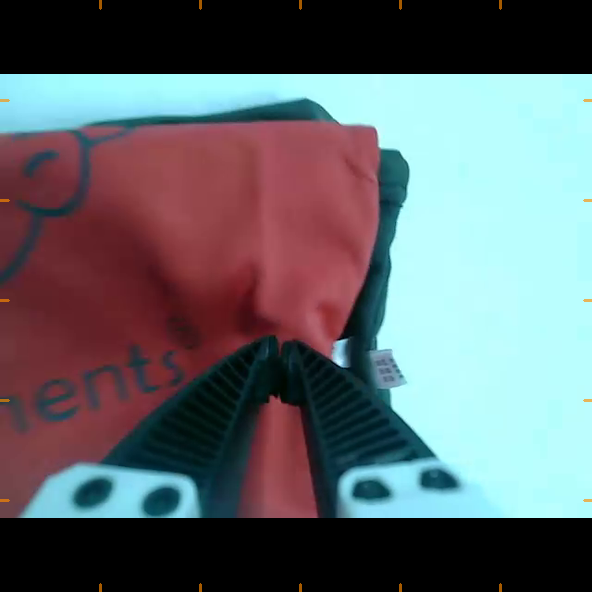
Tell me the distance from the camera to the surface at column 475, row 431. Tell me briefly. Close to 22.2 centimetres.
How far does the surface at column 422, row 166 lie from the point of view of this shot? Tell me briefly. Roughly 20.0 centimetres from the viewpoint.
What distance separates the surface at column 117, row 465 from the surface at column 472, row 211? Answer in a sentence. They're about 19.2 centimetres apart.
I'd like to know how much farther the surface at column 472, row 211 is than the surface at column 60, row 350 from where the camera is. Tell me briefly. 8.1 centimetres more distance.
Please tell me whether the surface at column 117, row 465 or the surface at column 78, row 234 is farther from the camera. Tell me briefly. Looks like the surface at column 78, row 234.
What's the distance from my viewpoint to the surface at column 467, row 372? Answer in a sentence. Its depth is about 21.8 centimetres.
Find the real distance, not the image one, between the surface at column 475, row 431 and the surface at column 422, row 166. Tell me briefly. Around 14.0 centimetres, point to point.
